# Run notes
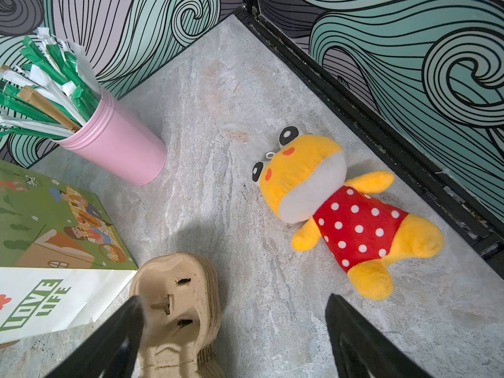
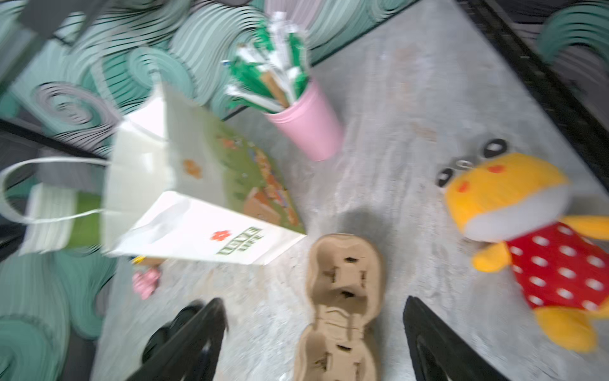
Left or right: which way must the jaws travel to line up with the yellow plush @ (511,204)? Right
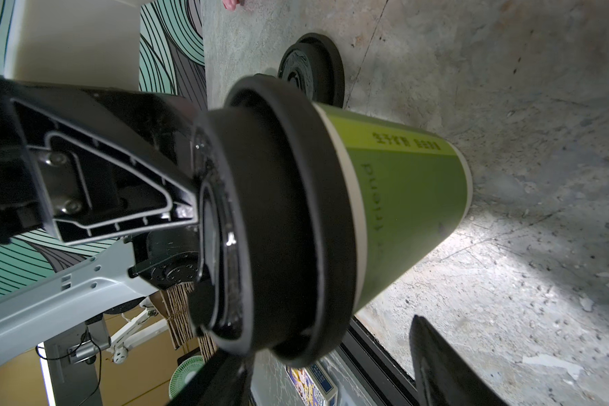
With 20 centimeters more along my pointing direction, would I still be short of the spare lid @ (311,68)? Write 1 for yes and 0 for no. 0
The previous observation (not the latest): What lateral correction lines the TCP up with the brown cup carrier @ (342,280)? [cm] 4.8 centimeters right
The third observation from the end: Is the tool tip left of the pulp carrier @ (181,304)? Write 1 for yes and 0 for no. 0
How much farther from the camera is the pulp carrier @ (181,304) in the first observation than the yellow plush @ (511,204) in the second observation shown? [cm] 5.1 centimeters
